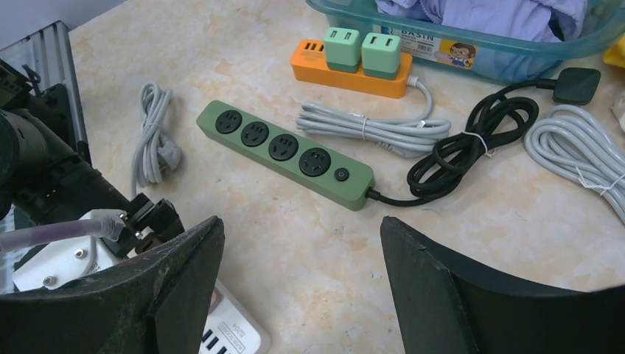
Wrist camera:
With respect to the gripper tips, the lateral displacement of the white power strip located at [235, 335] is 6.8 cm left.
